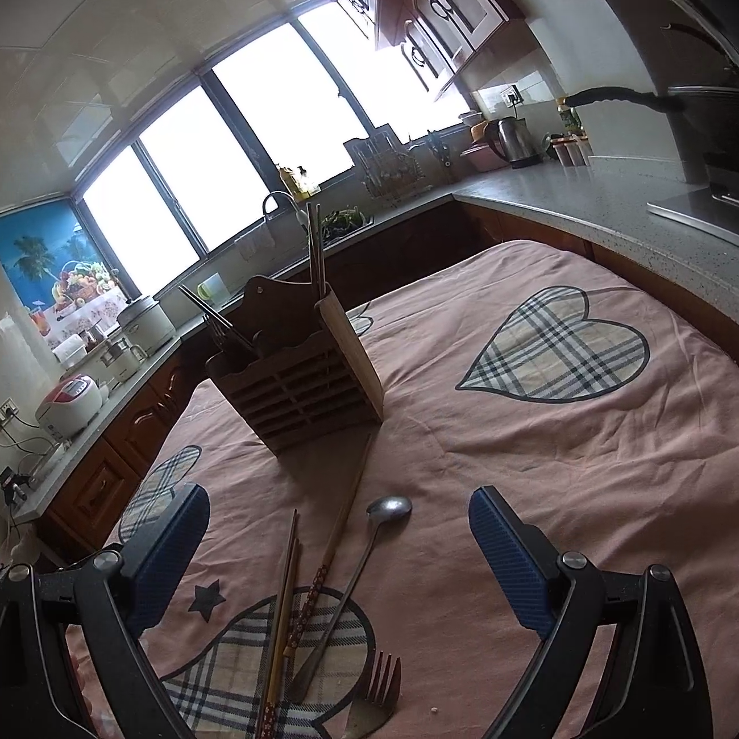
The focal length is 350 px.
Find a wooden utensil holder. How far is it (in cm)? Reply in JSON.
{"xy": [311, 383], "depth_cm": 34.4}
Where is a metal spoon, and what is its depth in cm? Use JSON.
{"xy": [387, 509], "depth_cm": 25.4}
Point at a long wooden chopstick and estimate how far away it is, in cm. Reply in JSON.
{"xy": [308, 606], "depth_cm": 21.1}
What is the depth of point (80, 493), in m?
0.881
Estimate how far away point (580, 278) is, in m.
0.346
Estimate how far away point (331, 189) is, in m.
1.663
